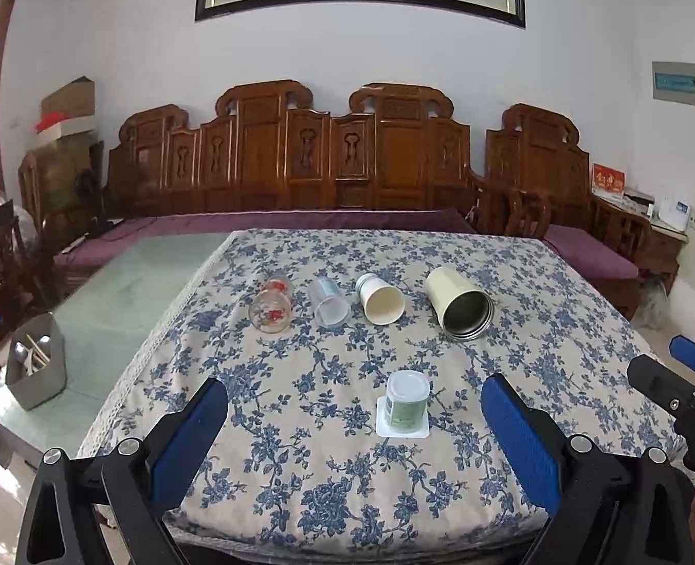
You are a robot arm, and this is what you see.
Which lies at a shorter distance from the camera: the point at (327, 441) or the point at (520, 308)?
The point at (327, 441)
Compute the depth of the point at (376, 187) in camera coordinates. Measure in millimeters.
1503 mm
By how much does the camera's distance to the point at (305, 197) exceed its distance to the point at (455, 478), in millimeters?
1246 mm
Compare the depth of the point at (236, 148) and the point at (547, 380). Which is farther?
The point at (236, 148)
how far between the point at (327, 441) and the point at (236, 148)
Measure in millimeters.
1545 mm
